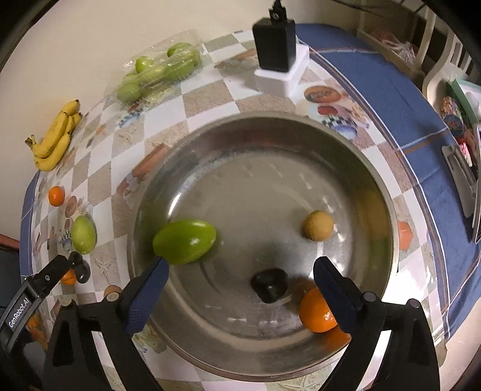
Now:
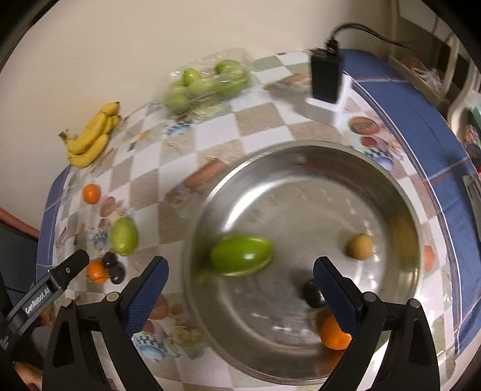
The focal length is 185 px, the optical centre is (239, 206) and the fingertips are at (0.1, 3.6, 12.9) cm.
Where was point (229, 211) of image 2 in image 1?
[171, 196]
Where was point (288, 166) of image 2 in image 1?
[231, 142]
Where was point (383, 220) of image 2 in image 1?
[346, 194]
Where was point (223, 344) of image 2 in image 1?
[177, 339]
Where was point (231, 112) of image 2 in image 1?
[180, 94]
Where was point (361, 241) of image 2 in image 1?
[319, 219]
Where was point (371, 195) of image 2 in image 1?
[330, 168]
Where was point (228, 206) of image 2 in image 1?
[169, 190]
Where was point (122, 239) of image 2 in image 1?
[81, 237]
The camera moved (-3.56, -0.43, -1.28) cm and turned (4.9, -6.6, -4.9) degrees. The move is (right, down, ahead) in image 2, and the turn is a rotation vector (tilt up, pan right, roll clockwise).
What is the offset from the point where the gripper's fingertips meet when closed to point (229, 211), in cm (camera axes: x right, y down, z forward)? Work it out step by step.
Same point in image 1: (171, 196)
Lens distortion: too large to triangulate
Estimated depth ≈ 19.8 cm
Right of the camera = (x - centre x) × depth / focal length = (229 - 239) × 19.8 / 185 = -1.1 cm
Down from the camera = (y - centre y) × depth / focal length = (211 - 206) × 19.8 / 185 = 0.5 cm
Offset = (right, down, depth) - fingertips = (-1.1, 0.5, 19.8) - (0.1, 3.6, 12.9) = (-1.2, -3.1, 6.9) cm
Would the fingertips close on that exact spot? no
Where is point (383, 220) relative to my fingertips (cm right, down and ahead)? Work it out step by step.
Same point in image 1: (346, 194)
Lens distortion: too large to triangulate
Estimated depth ≈ 14.7 cm
Right of the camera ≈ 14.8 cm
Down from the camera ≈ 1.3 cm
Offset = (right, down, depth) - fingertips = (14.8, 1.3, 14.7) - (0.1, 3.6, 12.9) = (14.7, -2.3, 1.8) cm
Would the fingertips close on that exact spot? no
